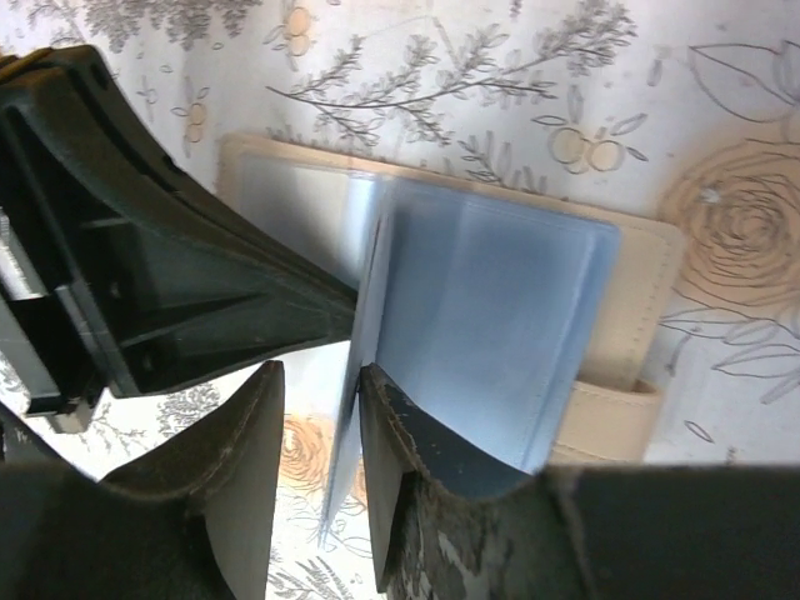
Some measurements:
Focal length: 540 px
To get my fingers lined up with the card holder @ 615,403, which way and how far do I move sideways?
Right: 8.1 cm
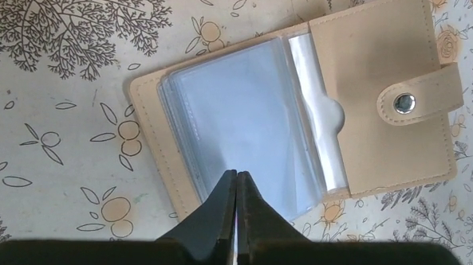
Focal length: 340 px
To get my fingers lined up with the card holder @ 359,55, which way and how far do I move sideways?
Right: 6.2 cm
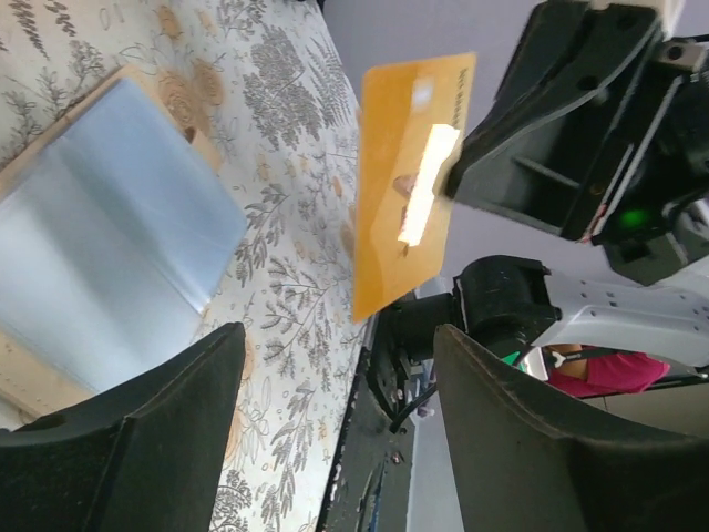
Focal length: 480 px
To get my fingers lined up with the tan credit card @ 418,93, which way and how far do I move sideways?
Right: 2.3 cm
